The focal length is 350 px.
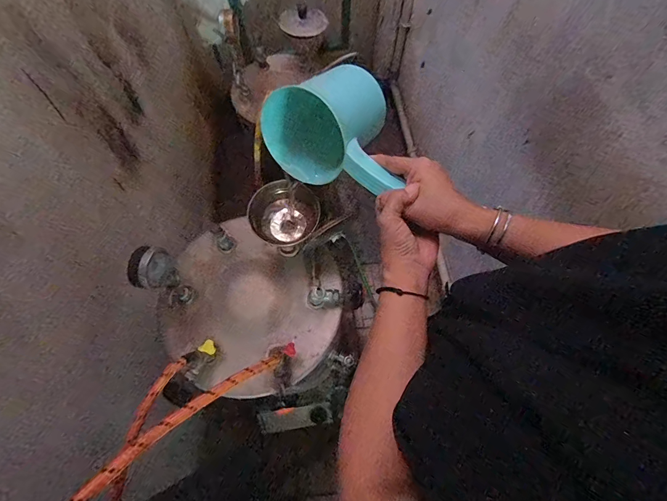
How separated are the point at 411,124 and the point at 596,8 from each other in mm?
890

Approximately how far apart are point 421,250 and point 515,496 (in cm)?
22.8

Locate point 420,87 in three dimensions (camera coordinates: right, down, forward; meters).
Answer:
(0.322, -0.606, 1.292)

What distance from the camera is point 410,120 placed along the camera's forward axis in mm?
1410

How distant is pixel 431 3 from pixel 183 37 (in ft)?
2.863

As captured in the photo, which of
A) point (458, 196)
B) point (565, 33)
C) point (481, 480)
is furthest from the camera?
point (565, 33)

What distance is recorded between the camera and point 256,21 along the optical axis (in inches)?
48.45

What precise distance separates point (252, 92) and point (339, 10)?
66.9cm

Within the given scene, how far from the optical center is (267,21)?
1.237m

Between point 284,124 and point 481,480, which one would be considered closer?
point 481,480

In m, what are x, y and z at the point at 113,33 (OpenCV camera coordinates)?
(-0.496, -0.491, 0.784)

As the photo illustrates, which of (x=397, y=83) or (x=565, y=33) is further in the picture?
(x=397, y=83)

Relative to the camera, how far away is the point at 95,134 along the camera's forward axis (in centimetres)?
68.2

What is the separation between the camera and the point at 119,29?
0.805m

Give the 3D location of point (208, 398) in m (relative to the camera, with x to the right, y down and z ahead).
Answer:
(-0.149, 0.176, 0.413)

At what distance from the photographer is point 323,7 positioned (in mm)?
1262

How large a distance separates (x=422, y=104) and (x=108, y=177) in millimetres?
1045

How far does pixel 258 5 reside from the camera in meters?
1.191

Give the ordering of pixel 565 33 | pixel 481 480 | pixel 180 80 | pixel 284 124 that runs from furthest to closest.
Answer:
pixel 180 80 → pixel 565 33 → pixel 284 124 → pixel 481 480

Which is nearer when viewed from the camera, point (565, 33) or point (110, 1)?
point (565, 33)

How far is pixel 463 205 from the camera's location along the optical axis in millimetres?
365

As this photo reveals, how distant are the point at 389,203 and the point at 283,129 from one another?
0.197 metres

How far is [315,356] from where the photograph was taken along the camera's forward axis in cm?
60.3
